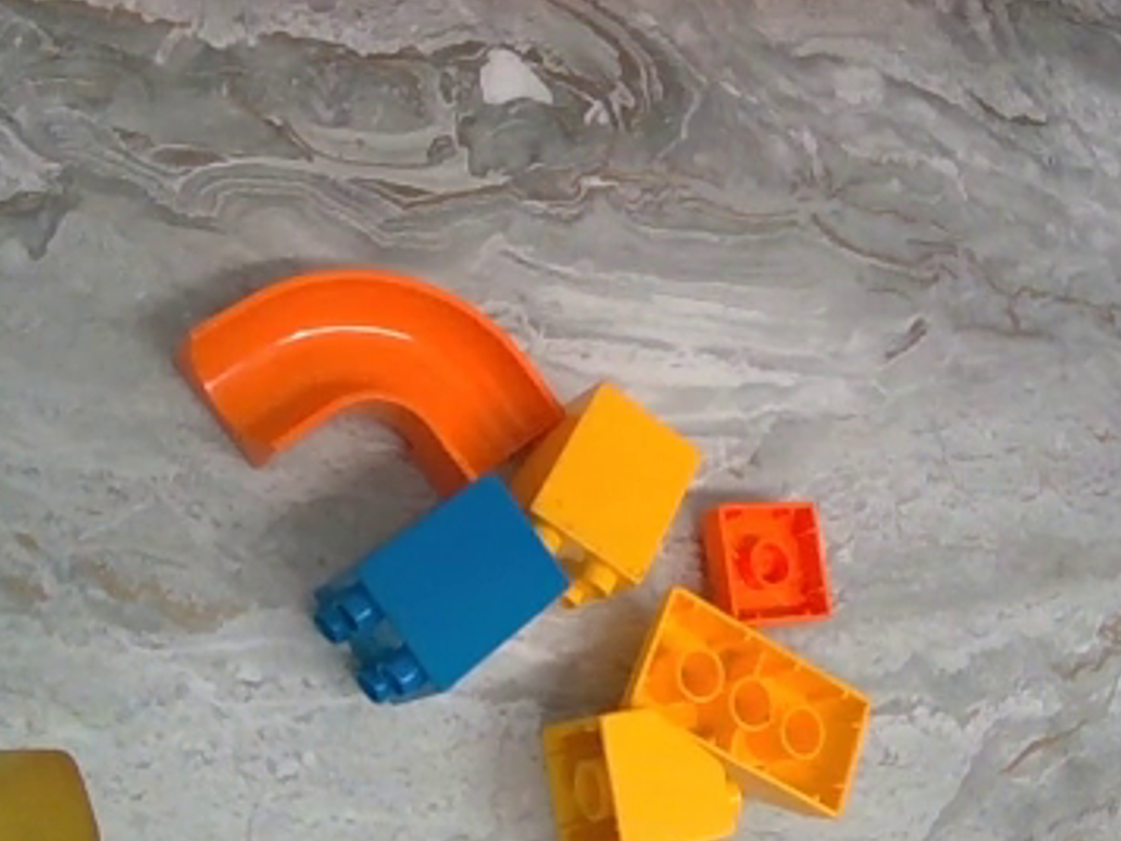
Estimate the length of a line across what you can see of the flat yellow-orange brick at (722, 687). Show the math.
Physical size ≈ 6.2 cm
Endpoints: (647, 642), (853, 768)
Size in the image = sqrt((853 - 647)^2 + (768 - 642)^2) = 241 px
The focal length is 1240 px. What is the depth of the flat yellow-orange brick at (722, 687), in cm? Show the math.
Depth = focal length * physical size / size in the image = 1240 * 6.2 / 241 = 31.9 cm
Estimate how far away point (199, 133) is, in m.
0.29
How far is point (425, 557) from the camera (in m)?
0.26
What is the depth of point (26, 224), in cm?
26.7
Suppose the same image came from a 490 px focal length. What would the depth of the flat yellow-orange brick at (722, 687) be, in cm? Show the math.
Depth = focal length * physical size / size in the image = 490 * 6.2 / 241 = 12.6 cm
